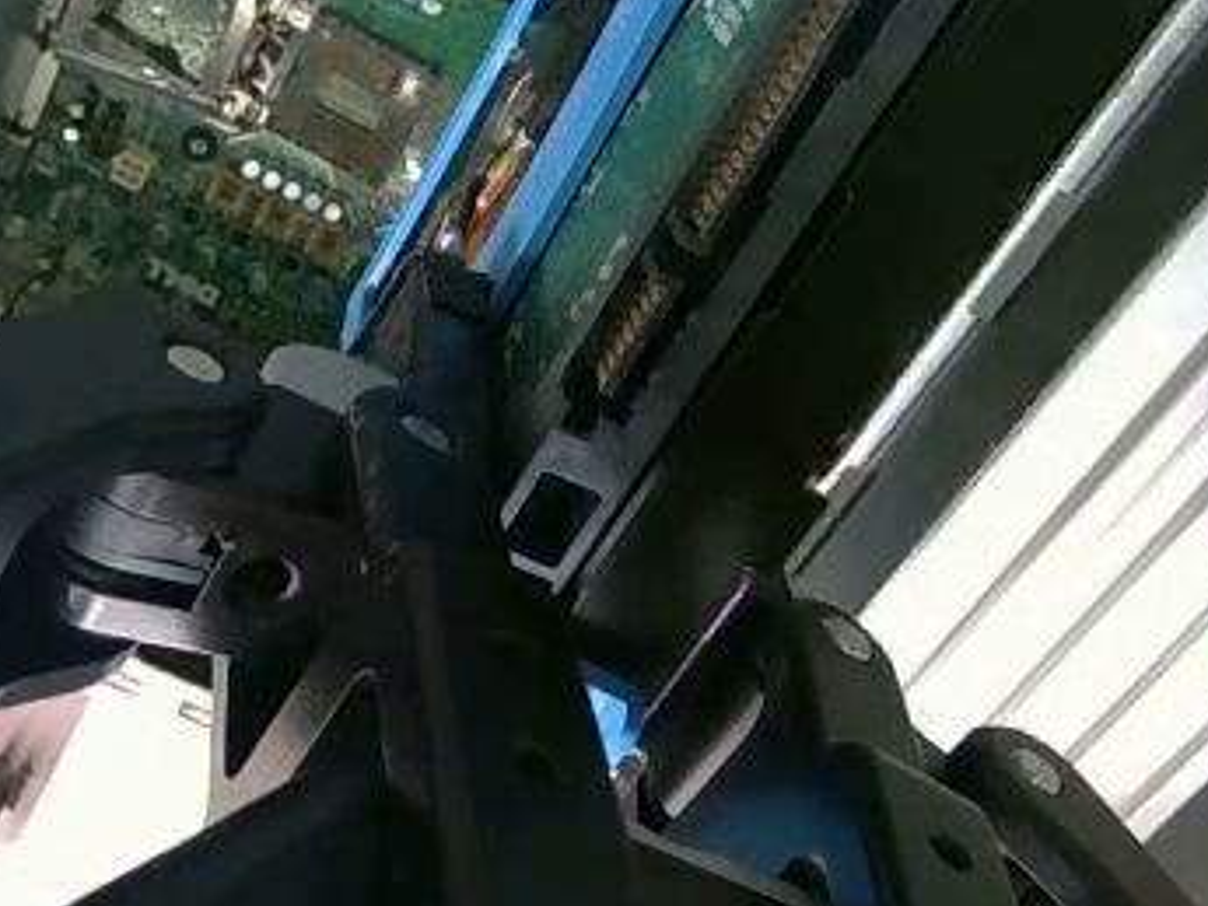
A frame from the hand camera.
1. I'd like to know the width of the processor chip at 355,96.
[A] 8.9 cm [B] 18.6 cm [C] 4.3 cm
C
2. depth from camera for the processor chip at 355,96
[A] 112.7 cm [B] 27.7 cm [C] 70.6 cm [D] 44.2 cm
D
